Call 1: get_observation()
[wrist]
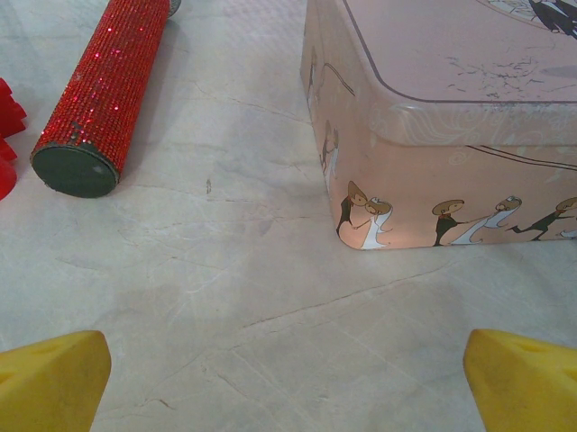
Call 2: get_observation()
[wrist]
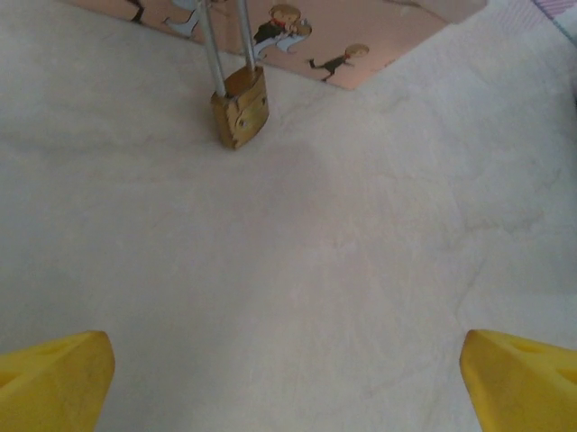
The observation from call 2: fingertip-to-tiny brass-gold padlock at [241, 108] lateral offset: Left by 1.8 cm.
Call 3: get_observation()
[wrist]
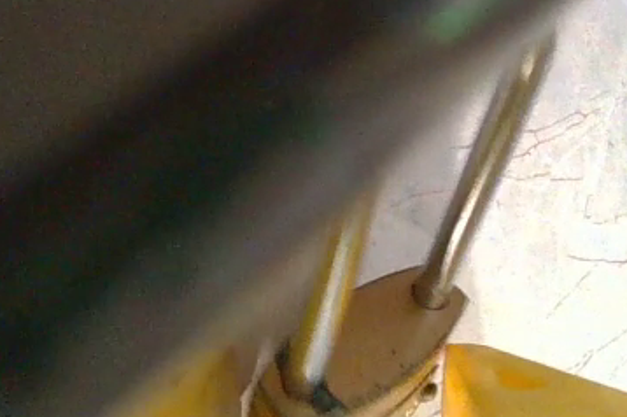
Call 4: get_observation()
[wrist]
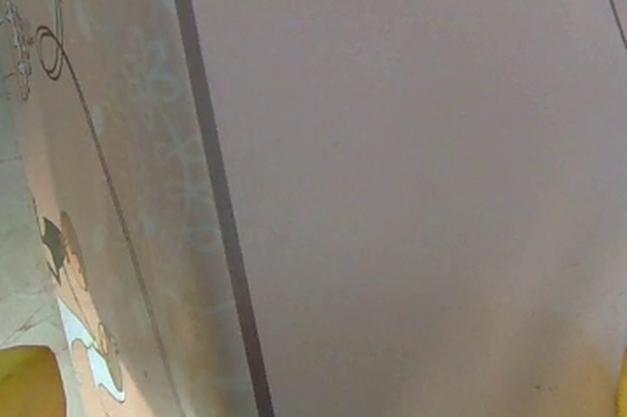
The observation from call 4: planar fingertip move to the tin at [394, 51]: Right by 0.6 cm / up by 4.8 cm.
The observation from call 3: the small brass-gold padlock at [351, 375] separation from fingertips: 1.8 cm.
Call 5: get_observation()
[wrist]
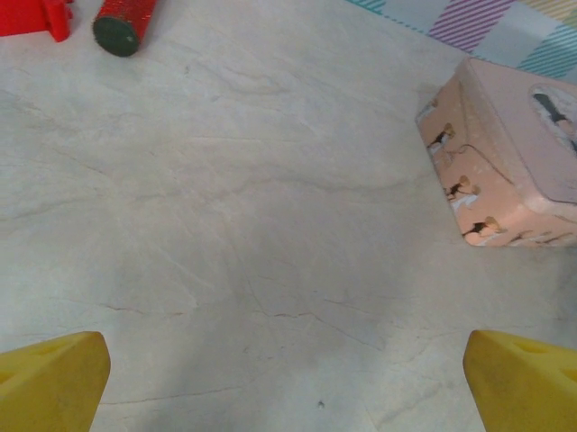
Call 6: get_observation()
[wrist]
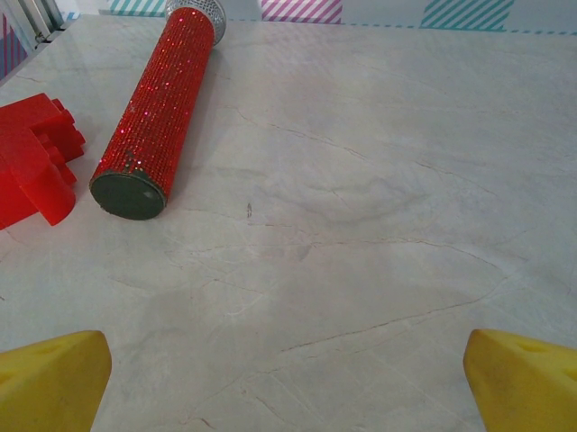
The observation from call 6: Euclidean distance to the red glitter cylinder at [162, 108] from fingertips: 16.8 cm.
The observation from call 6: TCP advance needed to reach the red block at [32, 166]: 10.6 cm.
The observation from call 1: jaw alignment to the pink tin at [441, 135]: Right by 5.2 cm / up by 4.6 cm.
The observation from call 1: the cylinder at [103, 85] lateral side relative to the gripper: Left.
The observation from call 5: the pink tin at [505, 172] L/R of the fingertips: Right.
